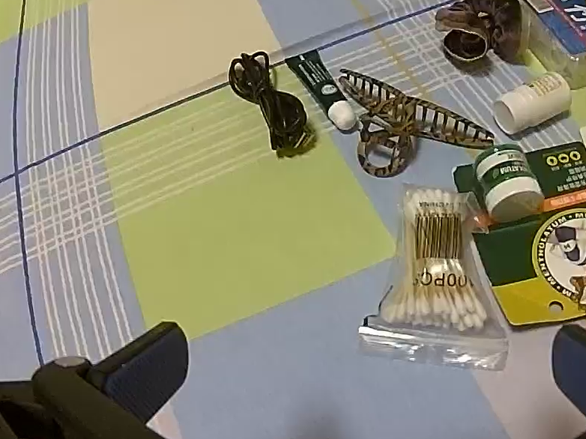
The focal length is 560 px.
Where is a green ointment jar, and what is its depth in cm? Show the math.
Location: (505, 182)
Edges: (495, 146), (519, 220)
Span in the image = √((519 − 495)² + (220 − 146)²) = 78 px
True span ≈ 4.4 cm
Distance = focal length × true span / span in the image = 560 × 4.4 / 78 = 31.6 cm
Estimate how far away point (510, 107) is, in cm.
33.5
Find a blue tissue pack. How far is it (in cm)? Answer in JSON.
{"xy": [576, 25], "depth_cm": 36.9}
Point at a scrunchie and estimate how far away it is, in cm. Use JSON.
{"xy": [475, 29], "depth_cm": 35.5}
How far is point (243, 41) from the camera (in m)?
0.41
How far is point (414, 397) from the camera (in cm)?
26.9
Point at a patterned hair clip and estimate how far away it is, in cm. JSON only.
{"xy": [403, 126], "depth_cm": 33.5}
